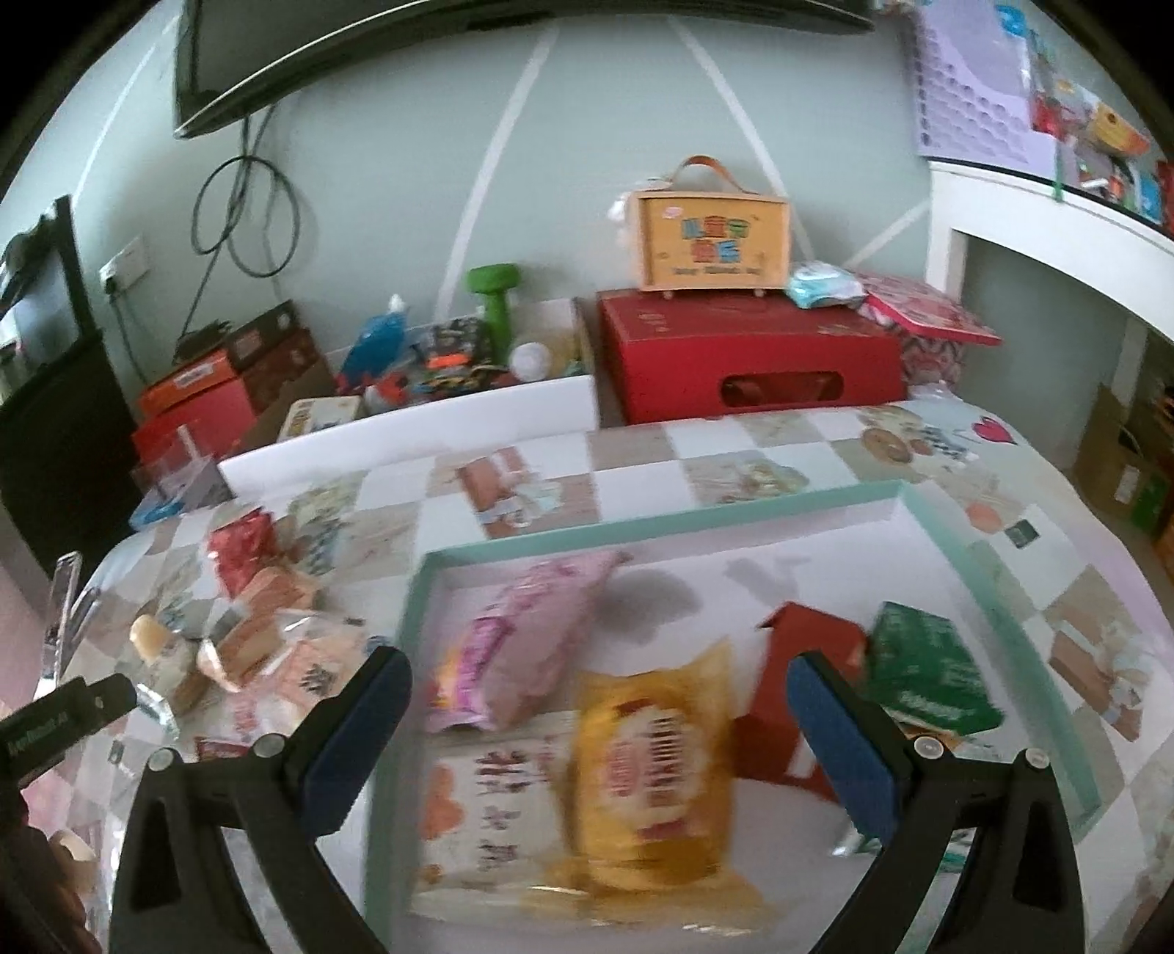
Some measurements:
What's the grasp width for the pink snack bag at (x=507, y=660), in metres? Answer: Something like 0.041 metres.
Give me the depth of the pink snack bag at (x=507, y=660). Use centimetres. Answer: Its depth is about 16.3 centimetres.
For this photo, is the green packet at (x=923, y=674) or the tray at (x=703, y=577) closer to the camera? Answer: It's the green packet.
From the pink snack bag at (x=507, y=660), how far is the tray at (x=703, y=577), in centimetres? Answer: approx 11.7 centimetres
